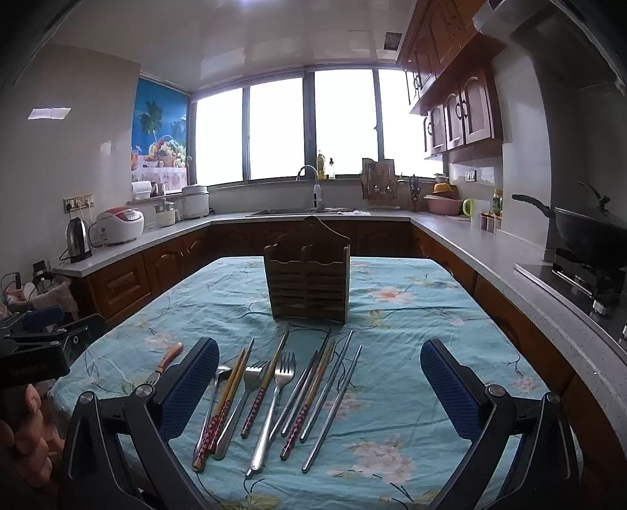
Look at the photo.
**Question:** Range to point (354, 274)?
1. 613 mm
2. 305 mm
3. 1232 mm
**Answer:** 1.

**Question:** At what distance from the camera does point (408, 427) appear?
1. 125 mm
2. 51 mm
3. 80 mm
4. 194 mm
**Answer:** 4.

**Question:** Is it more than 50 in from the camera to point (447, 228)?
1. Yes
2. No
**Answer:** 2.

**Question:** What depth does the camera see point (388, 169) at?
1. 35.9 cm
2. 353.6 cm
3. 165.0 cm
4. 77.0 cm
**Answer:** 3.

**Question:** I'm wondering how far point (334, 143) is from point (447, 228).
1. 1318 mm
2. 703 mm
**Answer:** 1.

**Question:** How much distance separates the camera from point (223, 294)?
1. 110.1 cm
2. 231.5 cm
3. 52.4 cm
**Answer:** 3.

